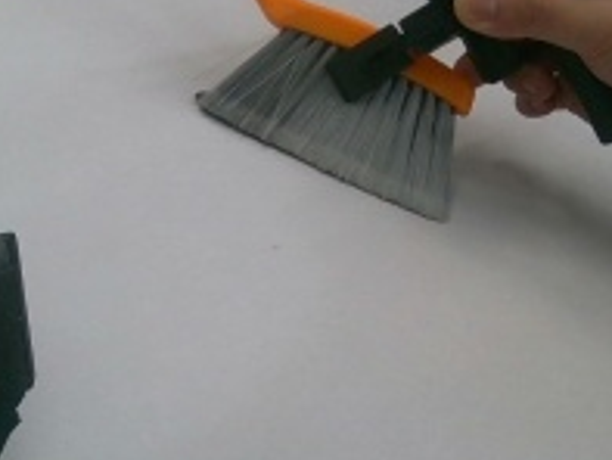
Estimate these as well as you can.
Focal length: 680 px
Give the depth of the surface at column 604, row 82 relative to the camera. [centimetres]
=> approximately 31.2 centimetres
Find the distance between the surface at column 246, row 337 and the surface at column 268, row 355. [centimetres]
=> approximately 1.1 centimetres
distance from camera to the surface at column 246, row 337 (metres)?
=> approximately 0.241 metres
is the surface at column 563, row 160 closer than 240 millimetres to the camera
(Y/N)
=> N
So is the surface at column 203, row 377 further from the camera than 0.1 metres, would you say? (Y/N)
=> Y
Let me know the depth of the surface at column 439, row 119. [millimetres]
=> approximately 360 millimetres
